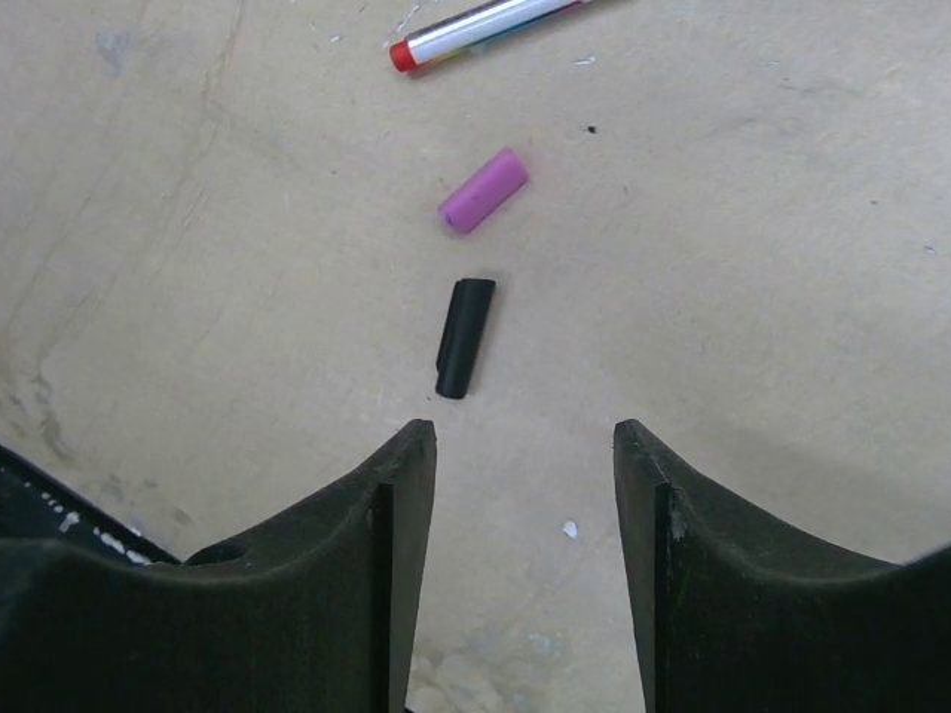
the black cap at (462, 337) approach depth from the jaw tips (millimeters) ... 59
fingertip-to-black cap at (462, 337) lateral offset (millimeters) ... left: 21
